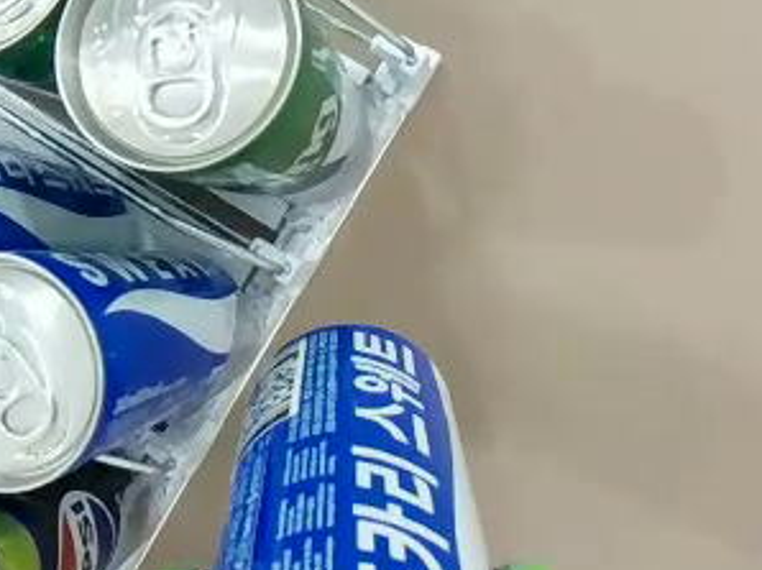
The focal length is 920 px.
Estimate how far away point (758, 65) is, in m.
0.299
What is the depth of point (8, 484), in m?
0.191
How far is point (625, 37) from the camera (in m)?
0.304
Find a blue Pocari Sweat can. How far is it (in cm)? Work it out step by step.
Position in the image: (37, 356)
Opposite edges: (66, 254), (66, 471)
Apparent size = 471 - 254 = 217 px
Actual size: about 4.7 cm
Depth = focal length * actual size / apparent size = 920 * 4.7 / 217 = 19.9 cm
